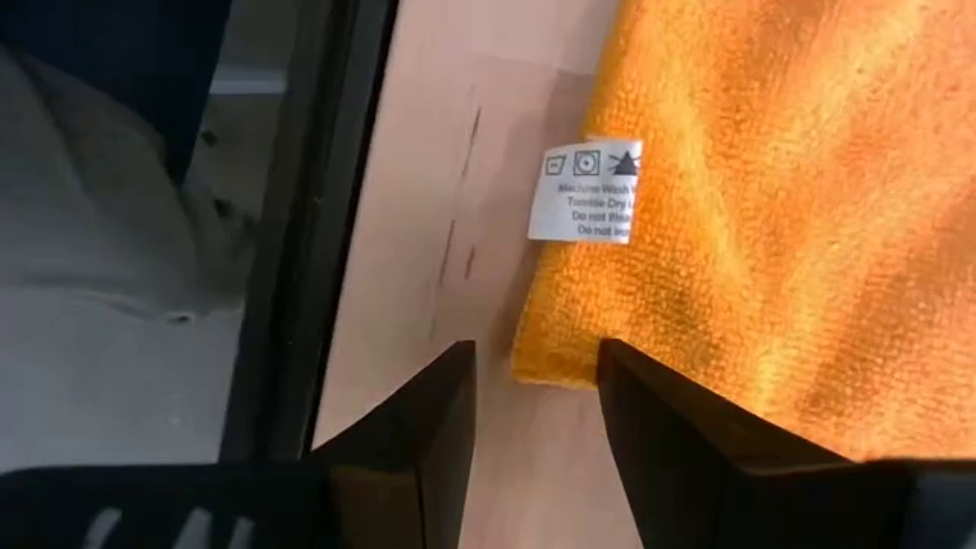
**Question:** For the longest reach from an image edge to the orange towel at (787, 282), should the arm enter from the right or left edge?
**Answer:** left

**Question:** To protect a centred gripper from the orange towel at (787, 282), on which side should a bumper pad go, right or left?
**Answer:** right

